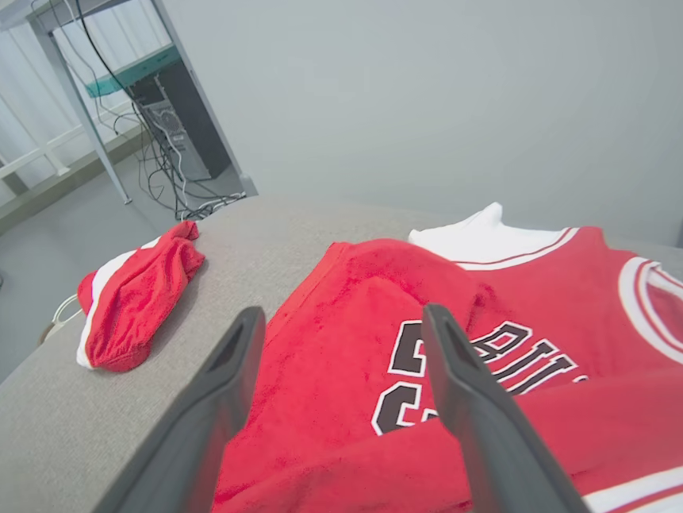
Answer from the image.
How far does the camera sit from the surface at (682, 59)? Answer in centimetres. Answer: 43.6 centimeters
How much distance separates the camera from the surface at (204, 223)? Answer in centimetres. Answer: 61.3 centimeters
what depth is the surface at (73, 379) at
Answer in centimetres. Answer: 39.5 centimeters
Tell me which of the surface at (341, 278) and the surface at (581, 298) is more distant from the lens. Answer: The surface at (341, 278)
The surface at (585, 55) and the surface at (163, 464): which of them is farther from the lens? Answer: The surface at (585, 55)
